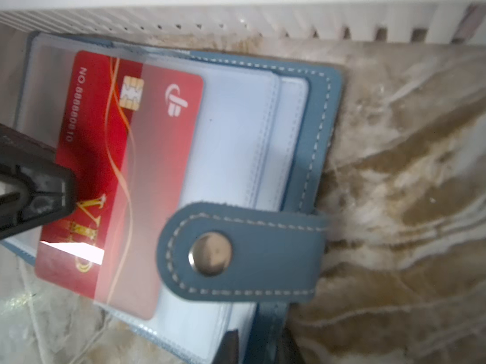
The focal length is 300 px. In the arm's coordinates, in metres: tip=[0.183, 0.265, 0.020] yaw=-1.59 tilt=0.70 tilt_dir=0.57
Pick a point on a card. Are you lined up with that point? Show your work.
Card: at (115, 170)
Spot straight below the gripper: (256, 344)
Gap right in the image ~ -0.055 m
Gap up in the image ~ 0.055 m
Image right, in the arm's axes = (cos(yaw), sin(yaw)) = (cos(-1.59), sin(-1.59)) = (-0.019, -1.000)
Image up, in the arm's axes = (-sin(yaw), cos(yaw)) = (1.000, -0.019)
Move = gap right * image right + gap up * image up = -0.055 * (-0.019, -1.000) + 0.055 * (1.000, -0.019) = (0.056, 0.054) m
Goal = tip + move = (0.183, 0.265) + (0.056, 0.054) = (0.239, 0.319) m
Distance to move = sqrt(0.056**2 + 0.054**2) = 0.078 m
Lined up (within 0.02 m)? 0.078 >= 0.02, so no
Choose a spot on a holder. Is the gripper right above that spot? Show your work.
Holder: at (322, 129)
Spot straight below the gripper: (256, 344)
Gap right in the image ~ 0.023 m
Gap up in the image ~ 0.063 m
Image right, in the arm's axes = (cos(yaw), sin(yaw)) = (cos(-1.59), sin(-1.59)) = (-0.019, -1.000)
Image up, in the arm's axes = (-sin(yaw), cos(yaw)) = (1.000, -0.019)
Move = gap right * image right + gap up * image up = 0.023 * (-0.019, -1.000) + 0.063 * (1.000, -0.019) = (0.063, -0.024) m
Goal = tip + move = (0.183, 0.265) + (0.063, -0.024) = (0.246, 0.241) m
Distance to move = sqrt(0.063**2 + (-0.024)**2) = 0.067 m
Lined up (within 0.02 m)? 0.067 >= 0.02, so no
